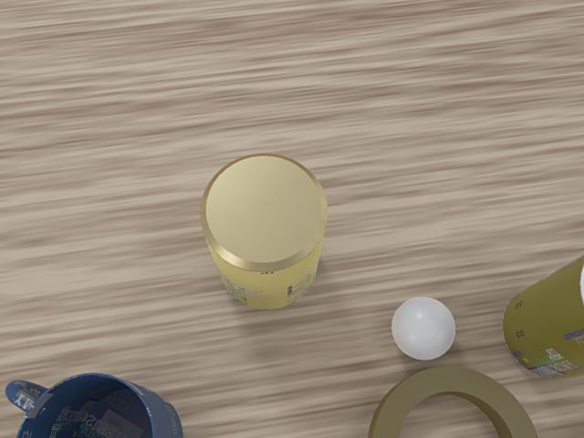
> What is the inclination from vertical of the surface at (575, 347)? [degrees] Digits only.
0
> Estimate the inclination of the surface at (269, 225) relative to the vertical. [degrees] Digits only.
90
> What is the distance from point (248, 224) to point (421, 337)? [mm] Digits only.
140
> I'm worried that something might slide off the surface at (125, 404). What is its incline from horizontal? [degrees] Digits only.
0
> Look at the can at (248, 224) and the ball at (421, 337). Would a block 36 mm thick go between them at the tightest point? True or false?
true
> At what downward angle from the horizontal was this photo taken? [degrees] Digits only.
69
